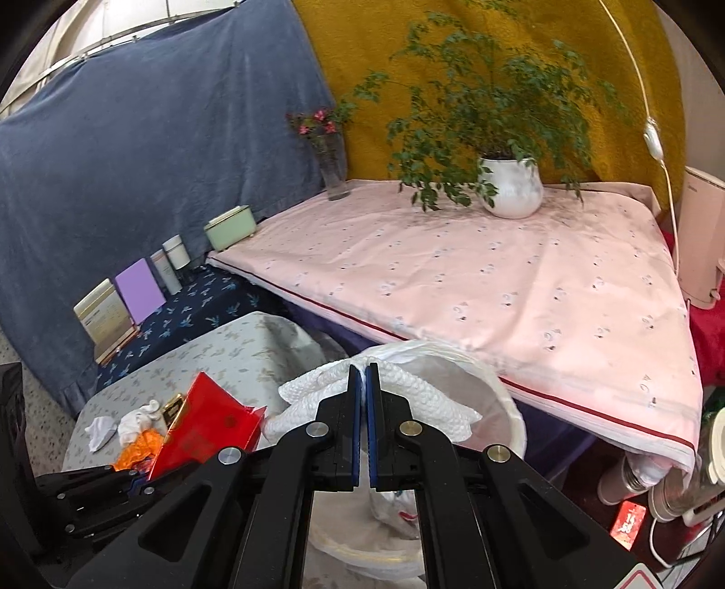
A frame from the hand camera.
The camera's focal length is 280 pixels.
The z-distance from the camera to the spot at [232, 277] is 889 mm.
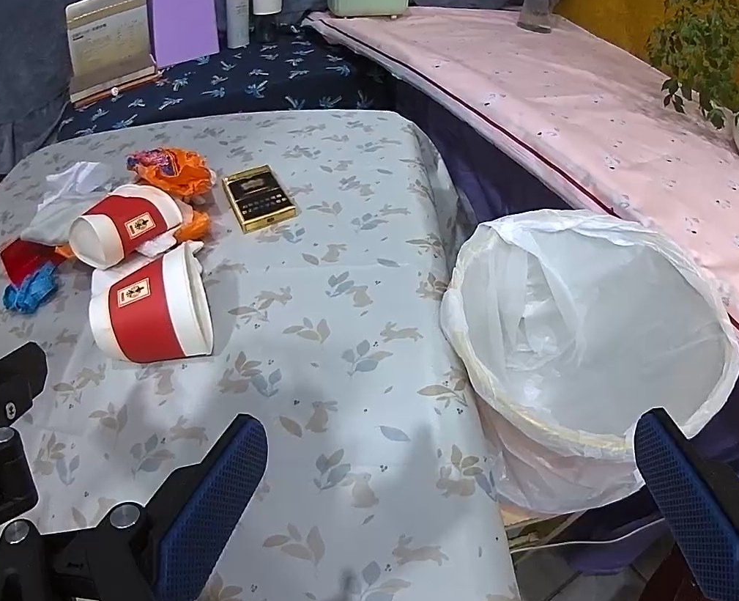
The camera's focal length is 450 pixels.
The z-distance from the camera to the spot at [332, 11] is 967 mm.
